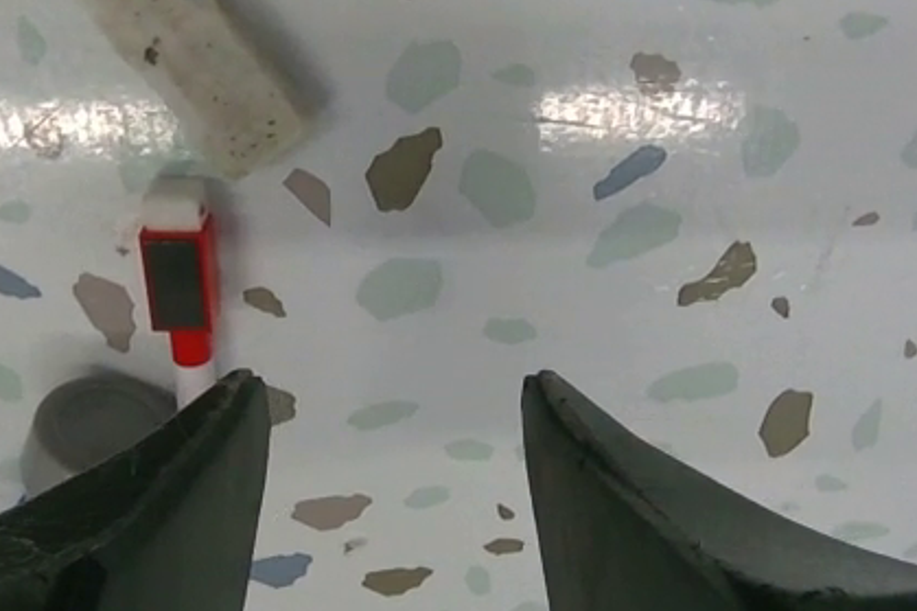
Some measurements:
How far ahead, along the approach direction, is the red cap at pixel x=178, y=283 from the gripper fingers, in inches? around 1.2 inches
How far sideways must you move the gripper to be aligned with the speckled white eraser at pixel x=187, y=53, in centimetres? left 3.7 centimetres
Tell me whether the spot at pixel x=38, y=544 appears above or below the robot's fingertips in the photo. below
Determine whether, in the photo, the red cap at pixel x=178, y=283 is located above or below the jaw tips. above
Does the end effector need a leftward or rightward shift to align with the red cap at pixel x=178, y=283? left
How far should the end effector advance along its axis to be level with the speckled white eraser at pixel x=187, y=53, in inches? around 1.9 inches
